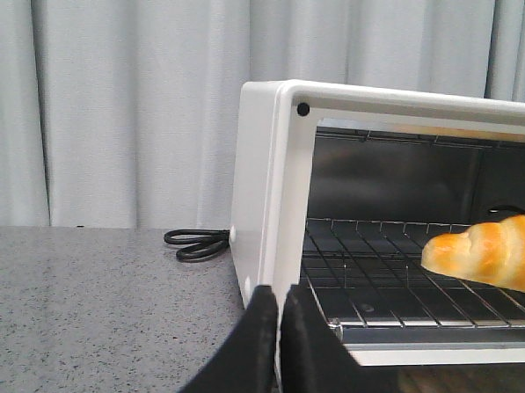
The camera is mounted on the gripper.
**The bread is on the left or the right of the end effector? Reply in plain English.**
Going by the photo, right.

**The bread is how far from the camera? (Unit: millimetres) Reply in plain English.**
Maybe 292 mm.

